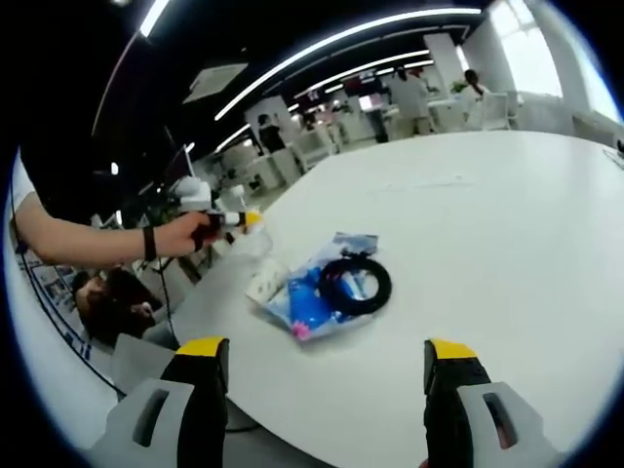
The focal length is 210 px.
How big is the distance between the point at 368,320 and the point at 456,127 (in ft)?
10.836

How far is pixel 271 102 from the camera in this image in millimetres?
3929

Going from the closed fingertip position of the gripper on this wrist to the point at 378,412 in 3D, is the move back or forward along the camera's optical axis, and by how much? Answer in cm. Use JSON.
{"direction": "forward", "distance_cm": 3.1}

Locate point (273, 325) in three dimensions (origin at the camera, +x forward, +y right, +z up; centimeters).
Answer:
(32.4, -8.1, -13.6)

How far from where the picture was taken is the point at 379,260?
34.3 cm

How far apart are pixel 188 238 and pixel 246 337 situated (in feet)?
0.712

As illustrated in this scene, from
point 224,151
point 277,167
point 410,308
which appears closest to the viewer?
point 410,308

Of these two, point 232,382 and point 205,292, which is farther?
point 205,292

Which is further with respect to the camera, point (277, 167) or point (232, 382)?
point (277, 167)

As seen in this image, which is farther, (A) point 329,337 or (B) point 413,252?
(B) point 413,252

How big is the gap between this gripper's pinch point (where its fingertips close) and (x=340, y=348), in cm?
14.3

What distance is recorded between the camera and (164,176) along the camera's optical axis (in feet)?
2.206

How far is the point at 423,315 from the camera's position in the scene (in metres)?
0.230

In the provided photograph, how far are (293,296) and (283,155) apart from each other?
11.521ft

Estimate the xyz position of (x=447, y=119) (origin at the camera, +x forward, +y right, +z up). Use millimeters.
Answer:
(2209, 1826, 1820)

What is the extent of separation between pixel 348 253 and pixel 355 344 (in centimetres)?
15.1

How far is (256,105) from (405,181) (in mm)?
4920

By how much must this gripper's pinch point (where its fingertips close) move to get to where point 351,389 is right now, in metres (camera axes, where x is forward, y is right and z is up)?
(0.066, 0.023, -0.111)

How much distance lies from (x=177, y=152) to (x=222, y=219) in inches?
16.78

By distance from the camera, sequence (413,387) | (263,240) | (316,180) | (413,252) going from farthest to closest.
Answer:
(316,180), (263,240), (413,252), (413,387)

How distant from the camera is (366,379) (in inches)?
7.78

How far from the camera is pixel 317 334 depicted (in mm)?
247

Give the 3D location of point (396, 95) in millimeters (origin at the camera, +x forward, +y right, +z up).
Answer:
(2066, 975, 1950)

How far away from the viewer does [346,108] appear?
10.502ft

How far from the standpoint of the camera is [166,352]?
30.5 cm

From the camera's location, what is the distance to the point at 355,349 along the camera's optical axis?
0.236m

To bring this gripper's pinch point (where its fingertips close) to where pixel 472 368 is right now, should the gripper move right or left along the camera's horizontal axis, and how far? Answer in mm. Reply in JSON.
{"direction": "right", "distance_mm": 55}
